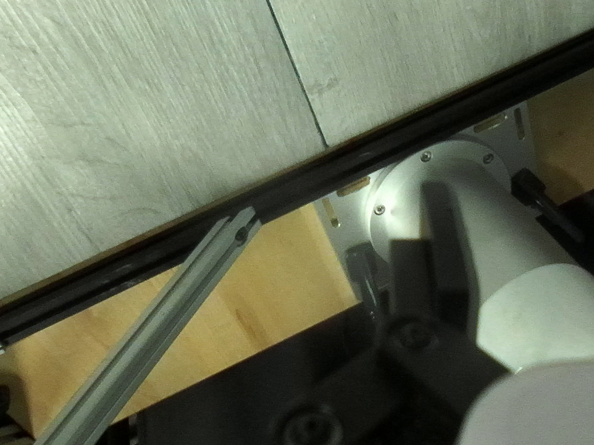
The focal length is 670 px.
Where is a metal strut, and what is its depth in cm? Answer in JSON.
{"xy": [124, 366], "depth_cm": 39.2}
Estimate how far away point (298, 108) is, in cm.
46.7
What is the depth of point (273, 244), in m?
0.521
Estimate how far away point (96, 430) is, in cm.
38.0
